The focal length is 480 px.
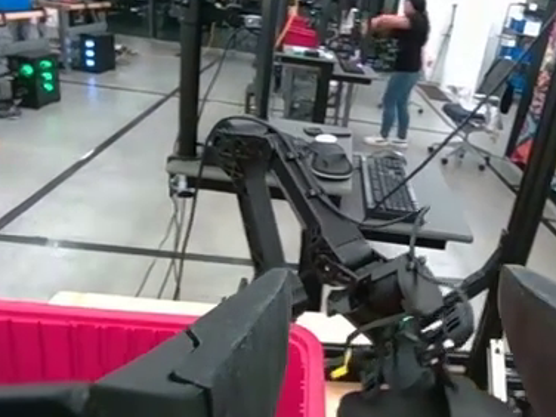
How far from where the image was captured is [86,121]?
14.842ft

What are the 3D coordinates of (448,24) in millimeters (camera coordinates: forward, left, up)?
(5153, -1933, 2093)

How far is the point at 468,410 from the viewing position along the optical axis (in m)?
0.61

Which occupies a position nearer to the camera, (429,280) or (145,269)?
(429,280)

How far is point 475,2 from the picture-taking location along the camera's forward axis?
4973 millimetres

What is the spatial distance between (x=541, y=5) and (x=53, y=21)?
17.254 feet

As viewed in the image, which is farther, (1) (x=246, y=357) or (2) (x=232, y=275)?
(2) (x=232, y=275)

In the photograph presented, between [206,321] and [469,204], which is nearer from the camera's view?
[206,321]

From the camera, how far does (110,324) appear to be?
597mm

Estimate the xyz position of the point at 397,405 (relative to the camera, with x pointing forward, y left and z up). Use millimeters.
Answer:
(629, -160, -265)

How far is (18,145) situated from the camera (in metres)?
3.90

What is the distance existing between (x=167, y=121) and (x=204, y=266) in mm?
2506

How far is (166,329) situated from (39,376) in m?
0.17

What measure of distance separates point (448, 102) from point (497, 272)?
16.192 feet

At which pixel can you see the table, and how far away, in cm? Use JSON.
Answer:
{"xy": [351, 73], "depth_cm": 355.8}

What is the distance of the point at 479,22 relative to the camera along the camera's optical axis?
5008 millimetres

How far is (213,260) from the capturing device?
2709 millimetres

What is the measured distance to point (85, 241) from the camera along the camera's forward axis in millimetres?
2760
